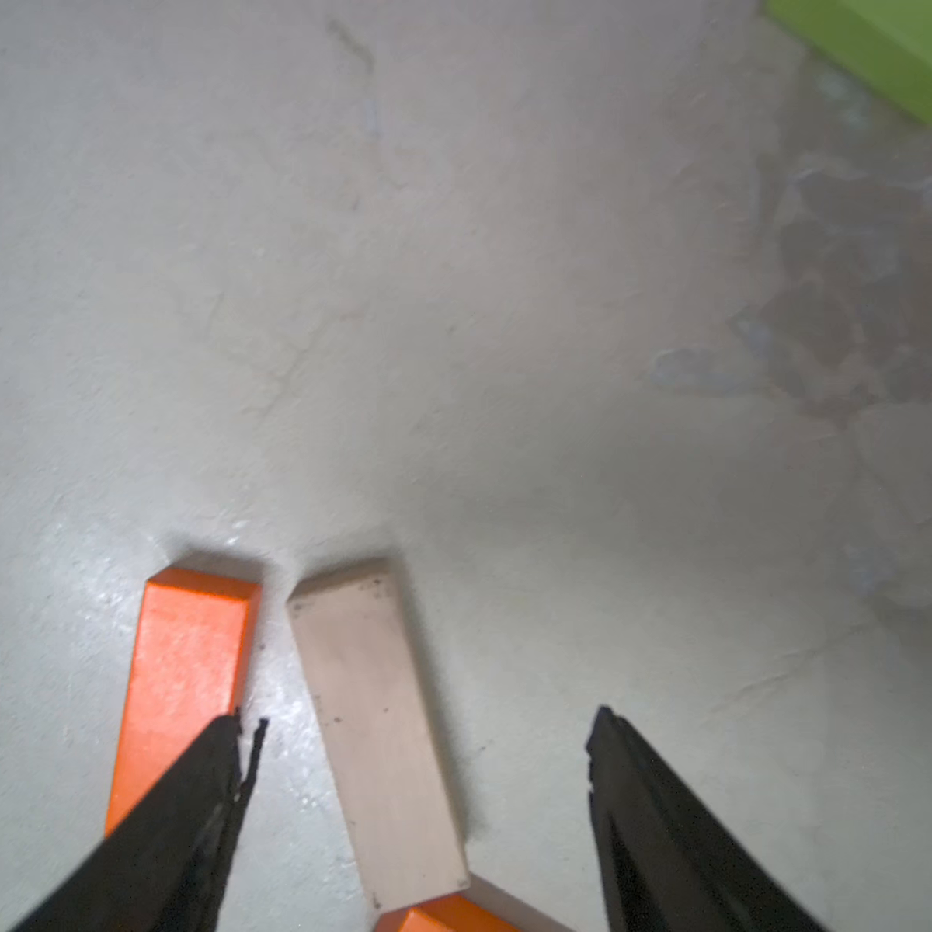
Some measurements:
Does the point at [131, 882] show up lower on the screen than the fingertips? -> yes
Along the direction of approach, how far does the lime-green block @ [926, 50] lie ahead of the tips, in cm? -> about 10.9 cm
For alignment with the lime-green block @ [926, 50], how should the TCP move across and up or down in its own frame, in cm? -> right: 13.4 cm, then up: 11.8 cm
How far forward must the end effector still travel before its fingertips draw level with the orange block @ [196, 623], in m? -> about 0.046 m
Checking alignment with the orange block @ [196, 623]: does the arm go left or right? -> left
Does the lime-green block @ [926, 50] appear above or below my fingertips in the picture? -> above
